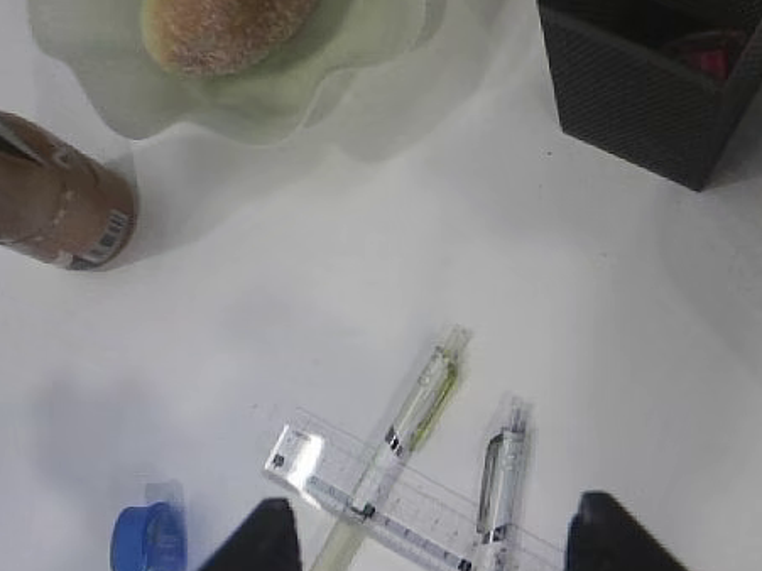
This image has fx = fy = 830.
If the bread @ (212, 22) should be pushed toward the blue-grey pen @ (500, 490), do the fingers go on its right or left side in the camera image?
left
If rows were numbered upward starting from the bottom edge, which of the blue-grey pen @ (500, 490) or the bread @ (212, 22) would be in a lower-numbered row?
the blue-grey pen
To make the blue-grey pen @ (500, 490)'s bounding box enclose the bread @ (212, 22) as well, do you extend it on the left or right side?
left
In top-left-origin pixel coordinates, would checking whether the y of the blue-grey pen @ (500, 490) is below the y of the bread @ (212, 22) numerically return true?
no
